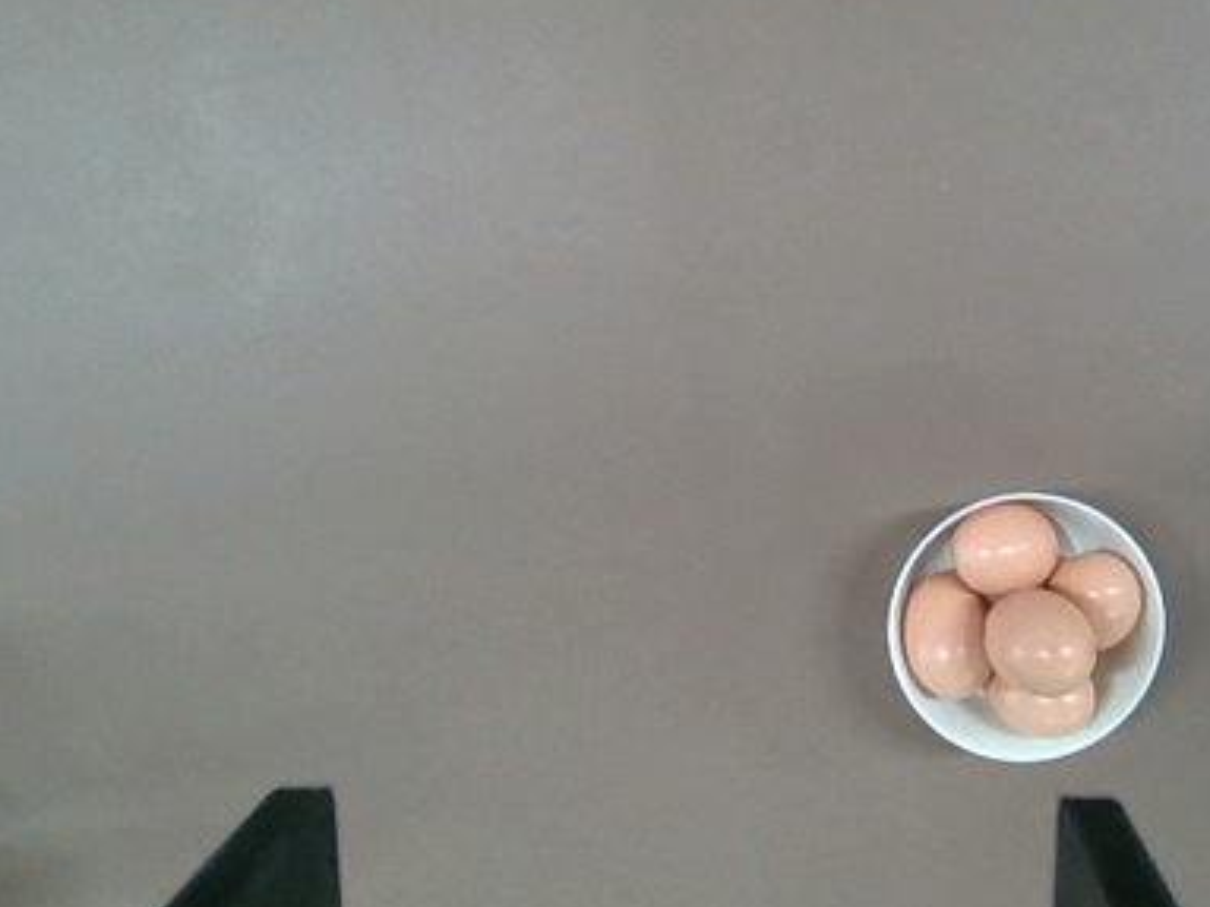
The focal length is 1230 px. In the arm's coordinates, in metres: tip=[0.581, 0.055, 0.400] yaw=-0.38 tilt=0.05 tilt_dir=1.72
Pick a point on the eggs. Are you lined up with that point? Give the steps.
Eggs: at (1044, 636)
Going straight down, the gripper lands at: (777, 441)
Offset right in the picture: about 0.109 m
Offset up in the picture: about -0.072 m
Picture right, in the arm's axes = (cos(yaw), sin(yaw)) = (cos(-0.38), sin(-0.38)) = (0.929, -0.371)
Picture up, in the arm's axes = (-sin(yaw), cos(yaw)) = (0.371, 0.929)
Move = offset right * picture right + offset up * picture up = 0.109 * (0.929, -0.371) + (-0.072) * (0.371, 0.929) = (0.075, -0.107) m
Goal = tip + move = (0.581, 0.055) + (0.075, -0.107) = (0.656, -0.052) m
Length of the move = sqrt(0.075^2 + (-0.107)^2) = 0.131 m
Lined up (within 0.02 m)? 0.131 >= 0.02, so no
